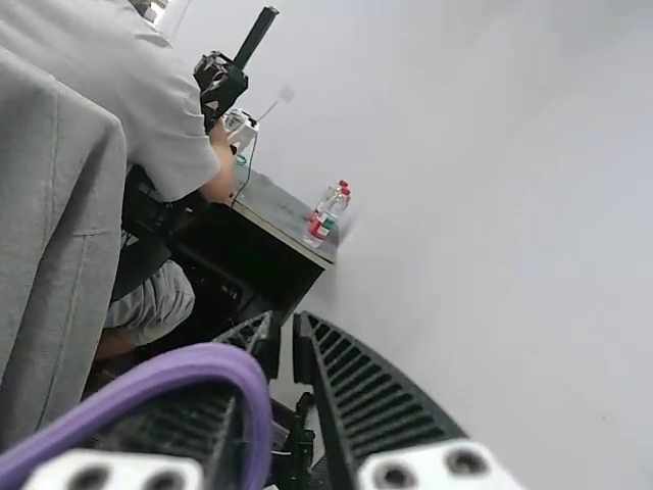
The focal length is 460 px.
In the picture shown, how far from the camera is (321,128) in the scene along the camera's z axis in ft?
5.64

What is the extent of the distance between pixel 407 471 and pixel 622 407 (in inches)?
25.79

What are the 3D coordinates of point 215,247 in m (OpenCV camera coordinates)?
(-0.430, 0.008, 1.674)

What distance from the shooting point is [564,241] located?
2.802 feet

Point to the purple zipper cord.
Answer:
(174, 371)

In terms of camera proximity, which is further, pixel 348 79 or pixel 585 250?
pixel 348 79

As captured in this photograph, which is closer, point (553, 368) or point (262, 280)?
point (553, 368)

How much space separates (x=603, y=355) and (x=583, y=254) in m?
0.20

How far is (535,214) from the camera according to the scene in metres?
0.96

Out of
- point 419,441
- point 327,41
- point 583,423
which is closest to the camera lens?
point 419,441

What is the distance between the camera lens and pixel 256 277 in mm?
1701

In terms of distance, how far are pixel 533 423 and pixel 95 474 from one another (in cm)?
74.9

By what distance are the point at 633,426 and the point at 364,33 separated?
143.9 centimetres

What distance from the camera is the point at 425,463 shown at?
0.07 metres

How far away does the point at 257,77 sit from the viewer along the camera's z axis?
1691mm

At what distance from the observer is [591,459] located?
0.58 m

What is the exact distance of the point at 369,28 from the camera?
1598 mm

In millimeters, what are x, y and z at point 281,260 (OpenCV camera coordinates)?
(-192, 56, 1674)
